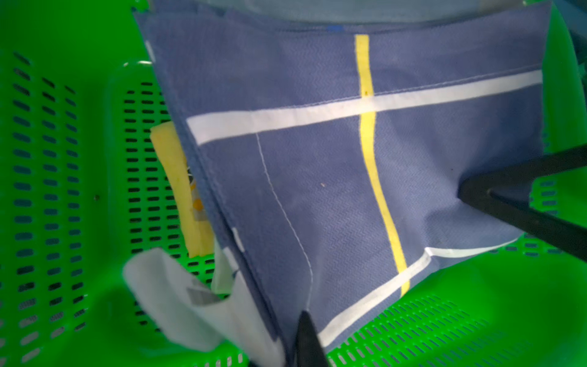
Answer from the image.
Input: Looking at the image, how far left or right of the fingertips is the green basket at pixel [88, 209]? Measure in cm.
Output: 12.8 left
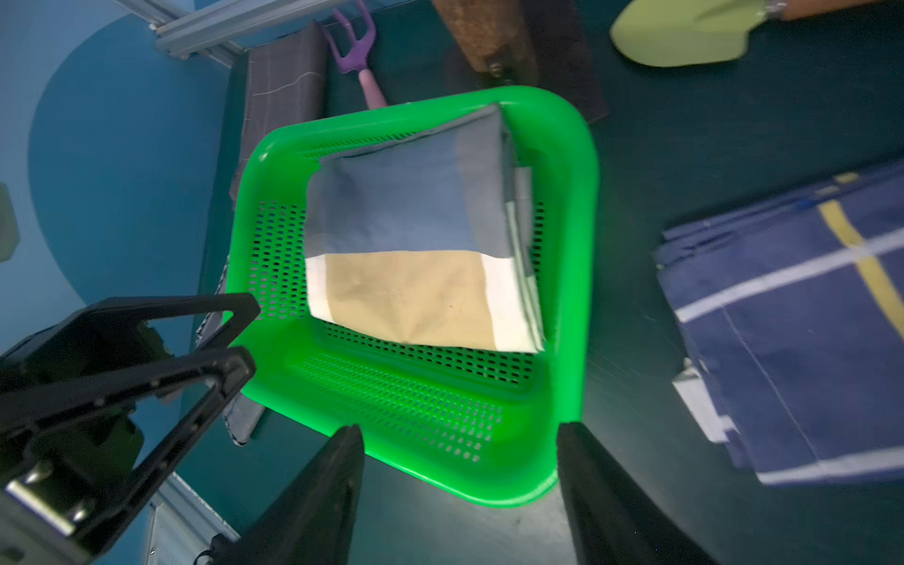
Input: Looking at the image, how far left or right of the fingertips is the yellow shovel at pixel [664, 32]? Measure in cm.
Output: 17.6 right
